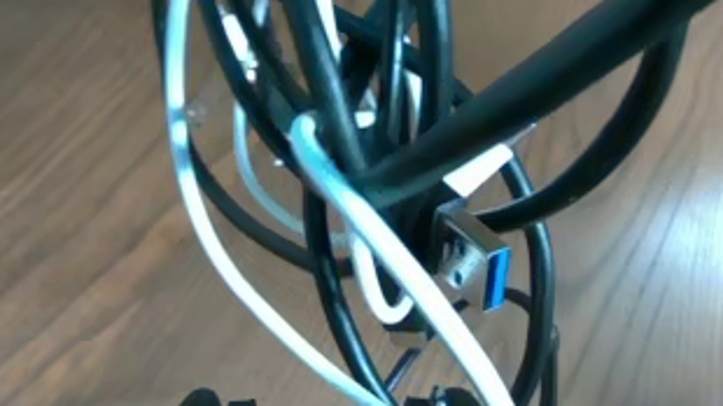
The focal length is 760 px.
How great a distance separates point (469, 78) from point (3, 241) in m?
0.333

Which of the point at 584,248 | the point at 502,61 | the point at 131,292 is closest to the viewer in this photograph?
the point at 131,292

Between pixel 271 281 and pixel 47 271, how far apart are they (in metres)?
0.114

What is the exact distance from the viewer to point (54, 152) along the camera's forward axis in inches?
15.24

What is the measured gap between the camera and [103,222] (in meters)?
0.382

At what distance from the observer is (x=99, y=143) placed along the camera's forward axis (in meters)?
0.400

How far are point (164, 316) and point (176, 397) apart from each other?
0.132 feet

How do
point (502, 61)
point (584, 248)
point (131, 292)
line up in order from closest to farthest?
point (131, 292), point (584, 248), point (502, 61)

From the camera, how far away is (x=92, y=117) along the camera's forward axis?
405 mm

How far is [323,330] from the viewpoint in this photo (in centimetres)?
41.0

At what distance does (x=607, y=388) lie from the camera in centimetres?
47.8

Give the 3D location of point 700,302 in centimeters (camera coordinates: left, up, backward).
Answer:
(-24.0, -7.0, -54.9)

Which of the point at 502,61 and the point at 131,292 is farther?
the point at 502,61

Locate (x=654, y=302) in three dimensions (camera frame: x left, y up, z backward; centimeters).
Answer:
(-19.9, -6.7, -52.9)

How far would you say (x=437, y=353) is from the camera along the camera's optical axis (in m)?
0.434

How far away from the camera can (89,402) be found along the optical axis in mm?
343

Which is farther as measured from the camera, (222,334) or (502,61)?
(502,61)

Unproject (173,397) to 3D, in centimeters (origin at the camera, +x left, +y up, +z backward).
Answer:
(8.9, -9.2, -36.0)

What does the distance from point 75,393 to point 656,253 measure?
0.404 meters

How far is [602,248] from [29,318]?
0.369m

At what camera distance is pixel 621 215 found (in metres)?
0.554

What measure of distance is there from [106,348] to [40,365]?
3.0 cm

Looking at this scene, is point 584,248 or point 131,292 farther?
point 584,248
